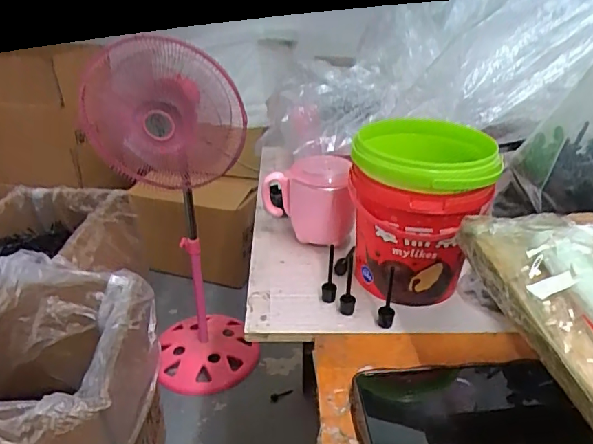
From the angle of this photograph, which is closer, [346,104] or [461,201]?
[461,201]

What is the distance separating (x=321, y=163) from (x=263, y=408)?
0.892 meters

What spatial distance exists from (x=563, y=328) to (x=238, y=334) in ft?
4.078

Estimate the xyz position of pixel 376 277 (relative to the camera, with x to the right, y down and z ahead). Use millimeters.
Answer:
(80, 55, 489)

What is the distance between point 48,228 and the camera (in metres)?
1.363

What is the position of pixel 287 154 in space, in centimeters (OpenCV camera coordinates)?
(-1.4, -11.0, 80.5)

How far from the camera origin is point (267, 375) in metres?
1.339

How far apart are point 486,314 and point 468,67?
0.849 ft

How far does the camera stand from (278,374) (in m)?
1.336

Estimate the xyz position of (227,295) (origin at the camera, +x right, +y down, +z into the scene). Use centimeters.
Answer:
(-23.5, 24.9, 167.3)

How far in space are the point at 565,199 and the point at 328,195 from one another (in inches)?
8.85

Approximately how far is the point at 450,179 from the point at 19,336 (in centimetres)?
85.7

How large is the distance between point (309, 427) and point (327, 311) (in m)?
0.817

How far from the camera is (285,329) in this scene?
17.85 inches

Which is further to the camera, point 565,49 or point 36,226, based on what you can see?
point 36,226

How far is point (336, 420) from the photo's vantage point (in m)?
0.365

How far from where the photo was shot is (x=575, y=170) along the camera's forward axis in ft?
1.296

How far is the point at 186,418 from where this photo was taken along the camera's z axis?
4.051ft

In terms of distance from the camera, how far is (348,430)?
0.358m

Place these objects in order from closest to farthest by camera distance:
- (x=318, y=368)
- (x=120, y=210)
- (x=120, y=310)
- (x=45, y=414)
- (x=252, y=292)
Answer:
(x=318, y=368) → (x=252, y=292) → (x=45, y=414) → (x=120, y=310) → (x=120, y=210)

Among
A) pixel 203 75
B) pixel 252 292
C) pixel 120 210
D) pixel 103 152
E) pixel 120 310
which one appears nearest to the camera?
pixel 252 292

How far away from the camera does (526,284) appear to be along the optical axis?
0.286 meters
